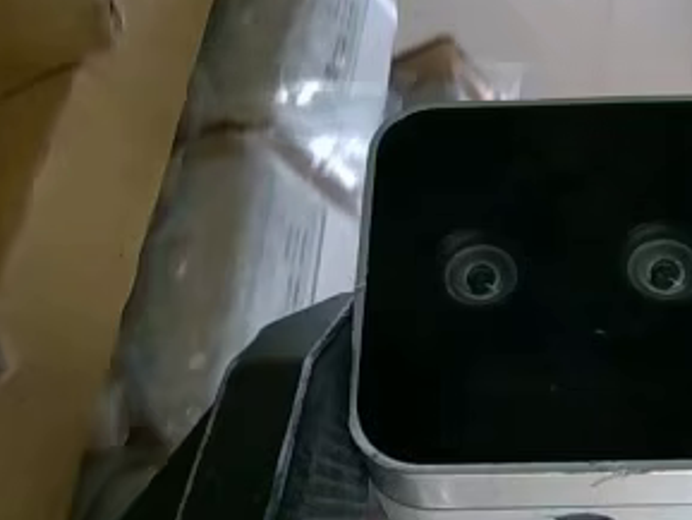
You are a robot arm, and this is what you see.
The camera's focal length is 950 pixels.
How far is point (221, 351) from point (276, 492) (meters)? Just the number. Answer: 0.059
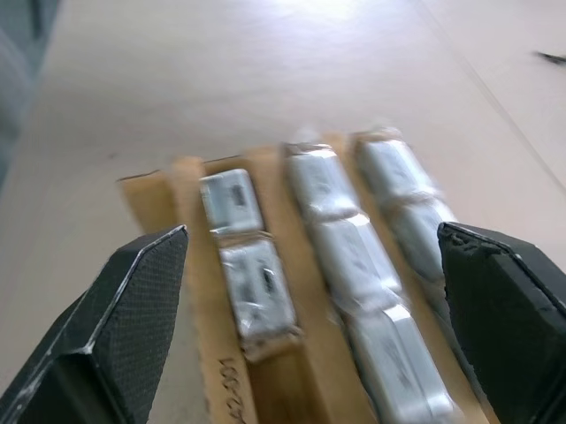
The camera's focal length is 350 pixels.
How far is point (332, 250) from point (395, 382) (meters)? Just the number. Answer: 0.060
